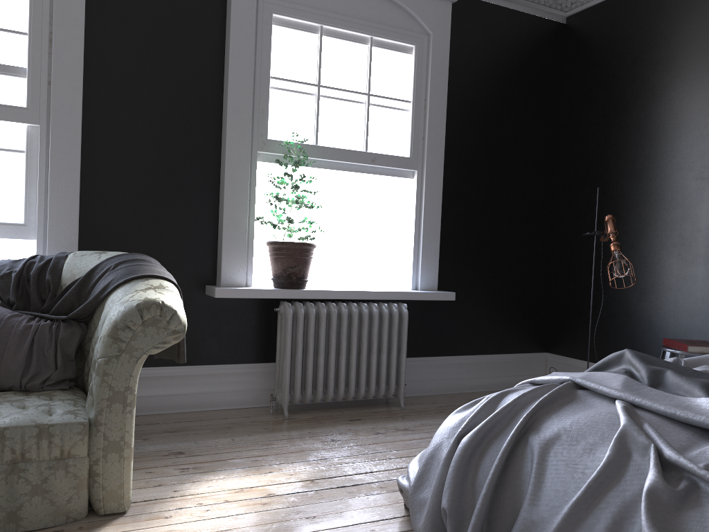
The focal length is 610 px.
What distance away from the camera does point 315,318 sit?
4.56m

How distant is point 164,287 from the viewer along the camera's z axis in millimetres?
2924

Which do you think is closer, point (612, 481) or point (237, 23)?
point (612, 481)

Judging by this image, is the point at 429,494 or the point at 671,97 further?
the point at 671,97

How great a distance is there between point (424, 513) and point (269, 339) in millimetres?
2586

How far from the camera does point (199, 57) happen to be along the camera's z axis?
4.35 metres

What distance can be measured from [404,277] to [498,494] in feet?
10.8

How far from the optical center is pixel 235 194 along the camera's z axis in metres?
4.38

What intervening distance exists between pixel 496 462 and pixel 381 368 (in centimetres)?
253

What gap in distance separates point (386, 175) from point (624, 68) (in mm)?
2251

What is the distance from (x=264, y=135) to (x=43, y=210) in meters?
1.57

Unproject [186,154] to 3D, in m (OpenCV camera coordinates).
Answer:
(-1.19, -0.87, 4.35)

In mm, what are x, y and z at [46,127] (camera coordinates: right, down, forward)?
(-1943, -954, 3875)

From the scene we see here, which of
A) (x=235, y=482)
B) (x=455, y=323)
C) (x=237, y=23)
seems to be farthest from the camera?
(x=455, y=323)

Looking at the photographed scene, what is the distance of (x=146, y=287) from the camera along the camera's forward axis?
9.51 ft

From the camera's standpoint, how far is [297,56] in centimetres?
459

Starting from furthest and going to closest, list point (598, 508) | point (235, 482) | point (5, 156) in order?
point (5, 156) → point (235, 482) → point (598, 508)

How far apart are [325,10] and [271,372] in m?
2.78

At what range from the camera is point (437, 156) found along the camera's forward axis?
5.11 m

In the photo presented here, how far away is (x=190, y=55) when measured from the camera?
4.33 metres

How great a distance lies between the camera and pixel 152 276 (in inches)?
119

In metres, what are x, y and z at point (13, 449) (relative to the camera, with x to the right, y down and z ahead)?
(-1.38, 0.69, 2.49)

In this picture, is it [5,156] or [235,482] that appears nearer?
[235,482]
